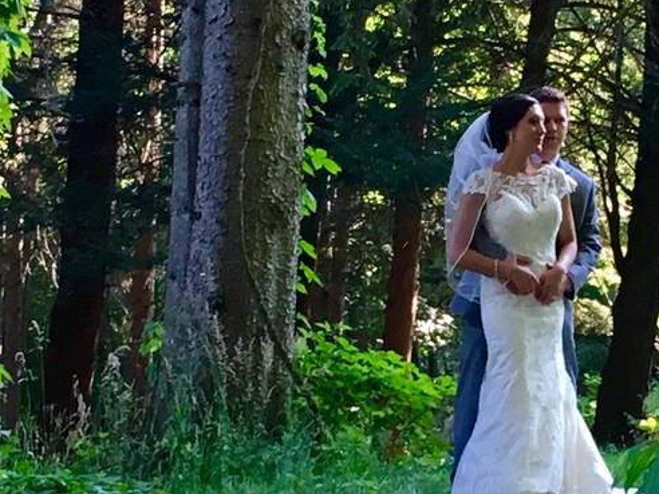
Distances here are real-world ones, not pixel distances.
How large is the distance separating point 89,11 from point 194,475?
1309 cm

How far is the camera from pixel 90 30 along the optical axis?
781 inches

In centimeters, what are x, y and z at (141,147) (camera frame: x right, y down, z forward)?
(-293, -155, 2176)

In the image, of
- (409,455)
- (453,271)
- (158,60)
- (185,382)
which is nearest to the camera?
(453,271)

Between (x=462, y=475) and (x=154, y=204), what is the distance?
40.6ft

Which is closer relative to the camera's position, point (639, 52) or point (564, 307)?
point (564, 307)

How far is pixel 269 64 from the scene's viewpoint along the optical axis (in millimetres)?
9537

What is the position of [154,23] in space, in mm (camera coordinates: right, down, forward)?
(-2698, -3471, 21626)

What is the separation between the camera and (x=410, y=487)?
26.6ft

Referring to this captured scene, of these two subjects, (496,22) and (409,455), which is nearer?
(409,455)

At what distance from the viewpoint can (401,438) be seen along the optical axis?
37.9ft

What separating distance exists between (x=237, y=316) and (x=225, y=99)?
1.49 meters

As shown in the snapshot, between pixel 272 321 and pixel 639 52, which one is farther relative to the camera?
pixel 639 52

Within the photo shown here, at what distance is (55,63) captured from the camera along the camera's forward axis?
848 inches

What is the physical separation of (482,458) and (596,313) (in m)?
18.9

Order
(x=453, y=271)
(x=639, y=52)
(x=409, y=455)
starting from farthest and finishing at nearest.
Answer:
(x=639, y=52), (x=409, y=455), (x=453, y=271)

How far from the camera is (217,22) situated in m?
9.50

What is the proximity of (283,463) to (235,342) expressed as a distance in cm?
112

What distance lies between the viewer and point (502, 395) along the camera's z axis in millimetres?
7374

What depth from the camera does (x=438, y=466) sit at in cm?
1011

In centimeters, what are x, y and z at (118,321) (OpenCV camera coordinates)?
(-564, 203, 3706)

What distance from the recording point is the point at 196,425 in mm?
8943

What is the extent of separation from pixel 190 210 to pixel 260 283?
1.15 meters
